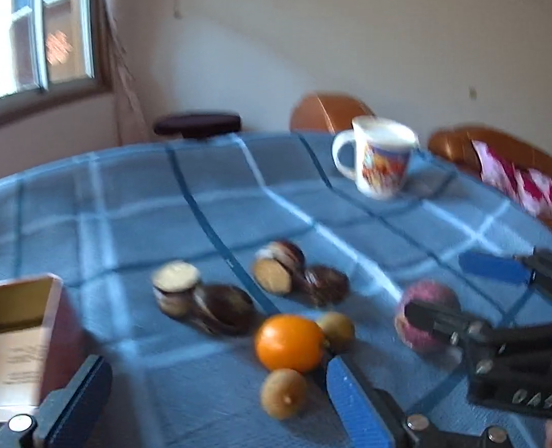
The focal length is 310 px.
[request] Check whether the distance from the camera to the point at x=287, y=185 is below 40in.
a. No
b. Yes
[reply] b
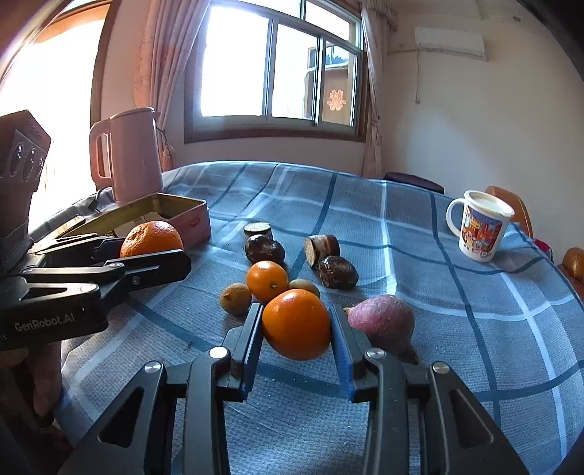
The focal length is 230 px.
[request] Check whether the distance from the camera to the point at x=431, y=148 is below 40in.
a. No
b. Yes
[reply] a
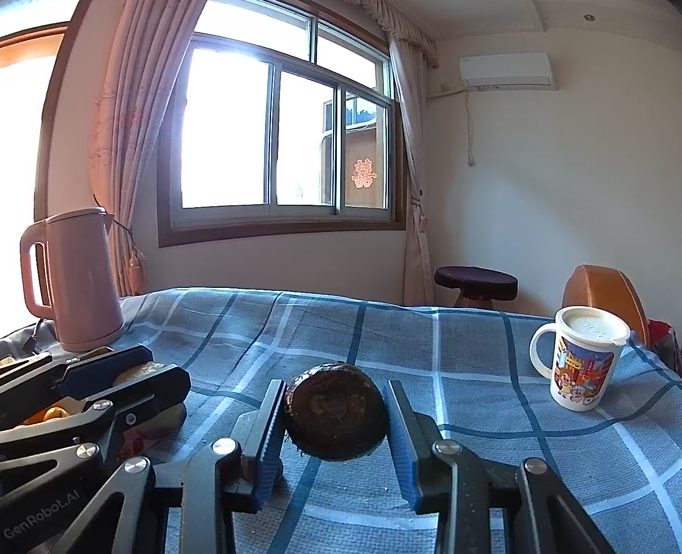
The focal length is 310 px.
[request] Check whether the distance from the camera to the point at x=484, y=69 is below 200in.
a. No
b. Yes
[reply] b
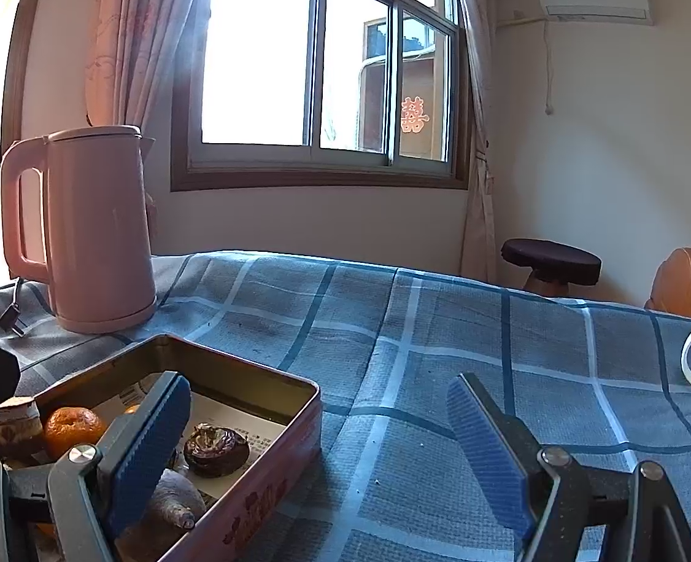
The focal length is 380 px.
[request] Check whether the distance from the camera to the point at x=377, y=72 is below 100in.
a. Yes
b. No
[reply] a
